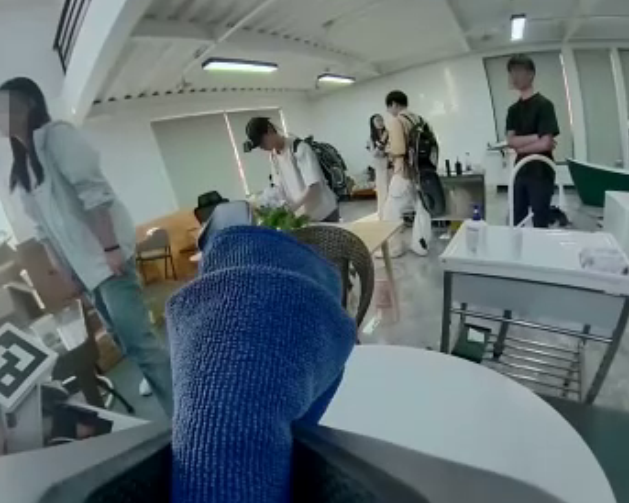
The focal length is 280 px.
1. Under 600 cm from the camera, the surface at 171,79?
yep
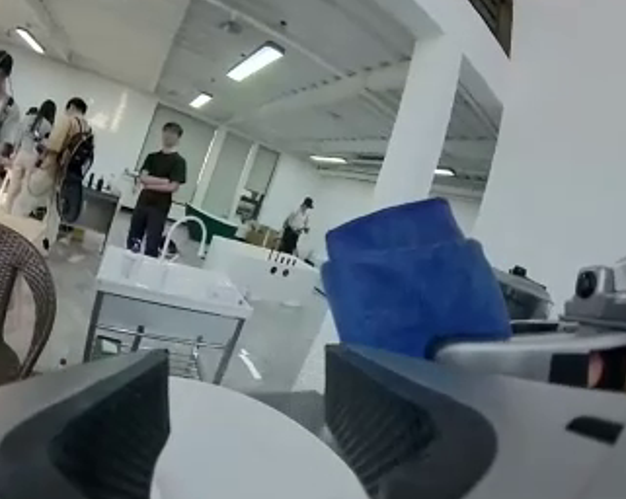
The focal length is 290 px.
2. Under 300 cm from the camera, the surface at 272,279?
nope
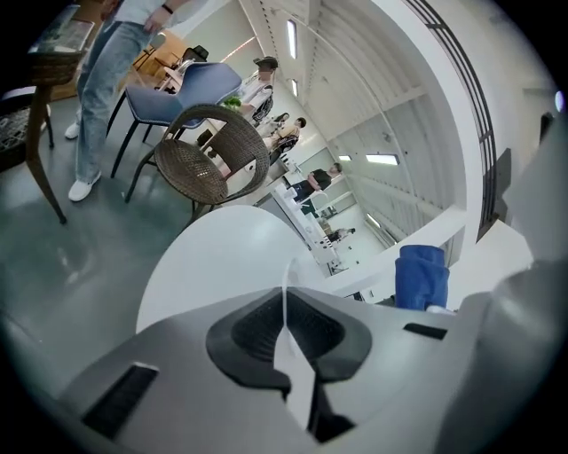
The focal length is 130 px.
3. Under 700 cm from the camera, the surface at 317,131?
yep
